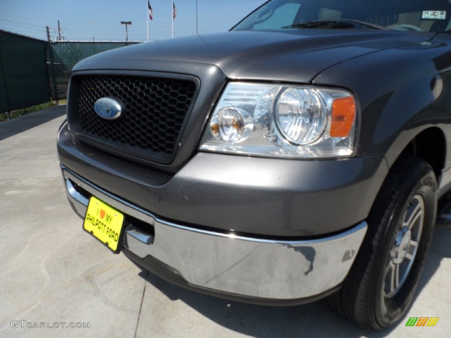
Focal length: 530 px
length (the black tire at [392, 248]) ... 2.6 feet
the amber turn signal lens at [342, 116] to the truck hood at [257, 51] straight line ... 1.7 feet
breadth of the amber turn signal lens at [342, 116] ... 0.3 feet
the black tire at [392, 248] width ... 0.9 feet
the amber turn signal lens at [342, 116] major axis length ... 0.5 feet
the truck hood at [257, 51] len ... 5.4 feet
